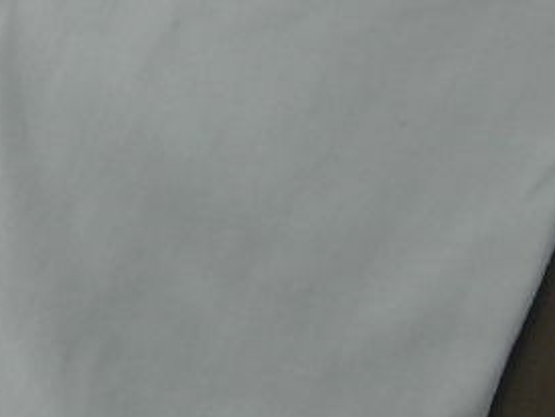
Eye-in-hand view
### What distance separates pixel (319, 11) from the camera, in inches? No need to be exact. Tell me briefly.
Along the camera's viewing axis, pixel (319, 11) is 7 in out.

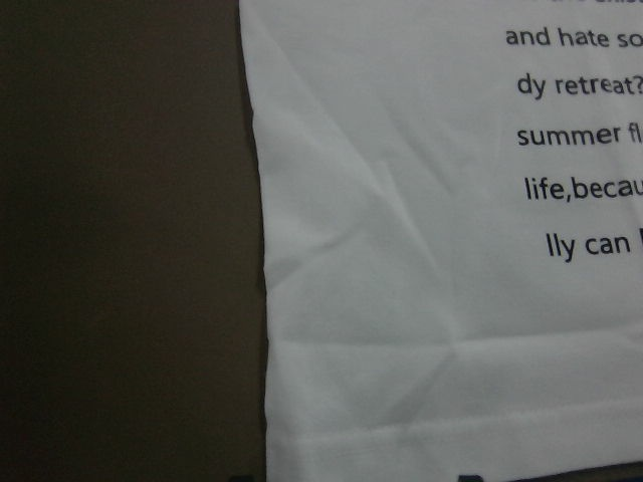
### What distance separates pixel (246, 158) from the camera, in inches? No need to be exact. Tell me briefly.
Along the camera's viewing axis, pixel (246, 158) is 7 in out.

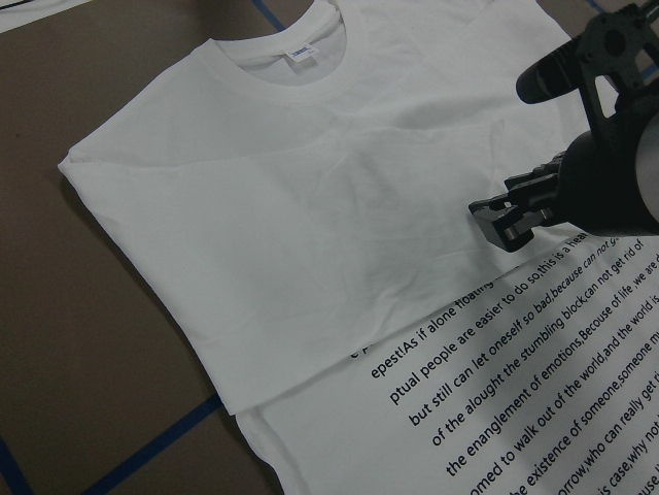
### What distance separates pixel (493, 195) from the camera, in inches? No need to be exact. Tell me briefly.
Along the camera's viewing axis, pixel (493, 195) is 18 in out.

